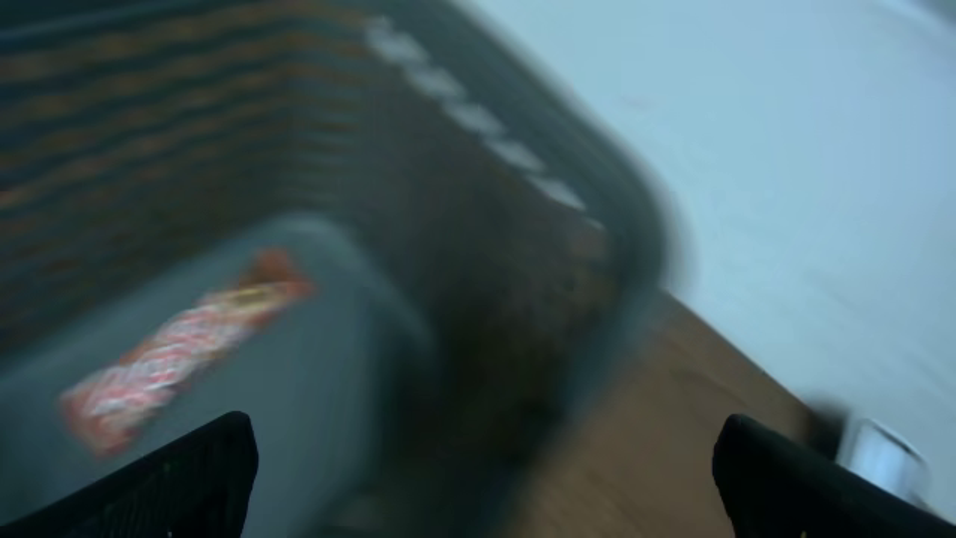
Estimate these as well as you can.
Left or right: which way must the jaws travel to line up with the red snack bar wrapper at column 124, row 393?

left

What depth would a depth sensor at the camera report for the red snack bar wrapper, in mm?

328

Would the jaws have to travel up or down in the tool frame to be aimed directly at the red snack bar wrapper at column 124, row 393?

down

